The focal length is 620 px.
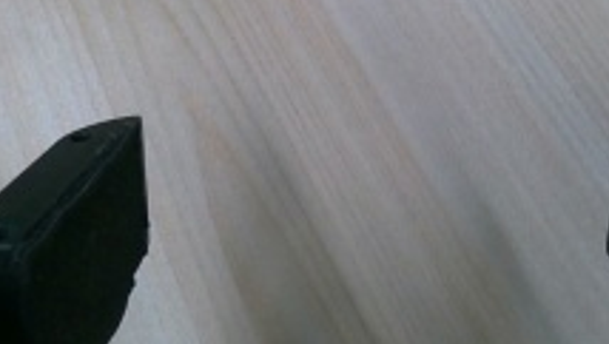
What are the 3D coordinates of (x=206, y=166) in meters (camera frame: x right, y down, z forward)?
(-0.022, -0.002, 0.141)

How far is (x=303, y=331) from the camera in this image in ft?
0.44

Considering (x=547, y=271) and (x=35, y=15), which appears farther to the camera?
(x=35, y=15)

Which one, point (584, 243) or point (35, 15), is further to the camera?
point (35, 15)

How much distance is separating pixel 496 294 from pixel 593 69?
0.06 m

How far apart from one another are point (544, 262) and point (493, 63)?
0.04 metres

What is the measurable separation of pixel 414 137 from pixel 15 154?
92 mm

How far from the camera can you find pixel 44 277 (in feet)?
0.22

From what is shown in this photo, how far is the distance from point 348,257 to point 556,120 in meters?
0.06

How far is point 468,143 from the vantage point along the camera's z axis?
0.451 ft

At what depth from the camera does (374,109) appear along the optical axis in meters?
0.14

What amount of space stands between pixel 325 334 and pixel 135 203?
58 mm

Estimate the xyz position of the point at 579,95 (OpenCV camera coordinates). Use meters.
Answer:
(0.062, -0.017, 0.137)

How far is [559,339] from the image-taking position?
12.9 centimetres

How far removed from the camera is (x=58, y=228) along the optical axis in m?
0.07

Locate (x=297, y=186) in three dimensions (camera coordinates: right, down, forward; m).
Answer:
(-0.001, 0.003, 0.139)

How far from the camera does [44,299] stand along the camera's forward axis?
6.8cm

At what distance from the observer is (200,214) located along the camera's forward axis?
140mm

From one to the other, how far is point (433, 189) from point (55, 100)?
91 mm

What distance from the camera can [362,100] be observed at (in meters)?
0.14
